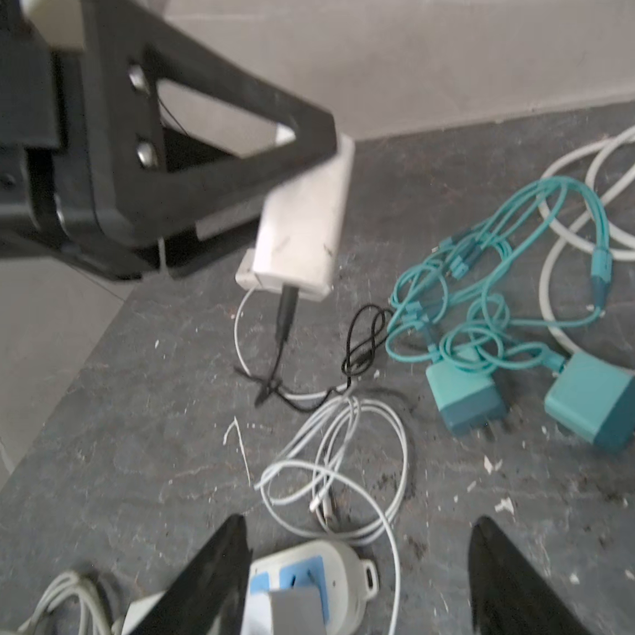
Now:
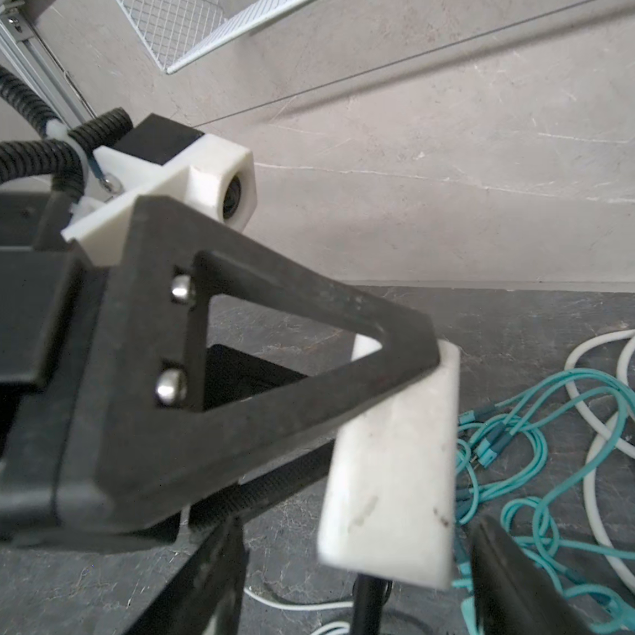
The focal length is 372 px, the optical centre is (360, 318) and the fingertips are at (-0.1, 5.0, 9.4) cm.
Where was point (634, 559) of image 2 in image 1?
[570, 326]
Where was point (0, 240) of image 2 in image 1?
out of view
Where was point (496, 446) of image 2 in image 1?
[467, 260]
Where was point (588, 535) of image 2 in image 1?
[537, 315]
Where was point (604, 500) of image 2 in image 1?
[556, 289]
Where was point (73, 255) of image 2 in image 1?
[44, 43]
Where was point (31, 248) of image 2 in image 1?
[10, 34]
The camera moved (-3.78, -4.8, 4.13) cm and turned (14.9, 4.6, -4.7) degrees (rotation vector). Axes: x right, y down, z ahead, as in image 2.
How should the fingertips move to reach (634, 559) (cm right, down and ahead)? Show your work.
In image 1: (570, 326)
Lens distortion: small, but non-square pixels can throw off triangulation
Estimated depth: about 21.7 cm
Right of the camera: about 16.1 cm
Down from the camera: about 13.2 cm
From the fingertips = (right, down, depth) - fingertips = (16.1, 13.2, 21.7) - (-0.1, 5.0, 9.4) = (16.2, 8.2, 12.3) cm
Between the fingers? no
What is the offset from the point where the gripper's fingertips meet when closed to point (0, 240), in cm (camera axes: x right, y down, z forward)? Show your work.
In image 1: out of view, so can't triangulate
Estimated depth: about 7.6 cm
Right of the camera = (x - centre x) * depth / focal length = (0 - 360) * 7.6 / 372 = -7.4 cm
Down from the camera = (y - centre y) * depth / focal length = (240 - 318) * 7.6 / 372 = -1.6 cm
From the fingertips = (right, down, depth) - fingertips = (-7.4, -1.6, 7.6) - (-0.1, 5.0, 9.4) = (-7.3, -6.6, -1.8) cm
Between the fingers? no
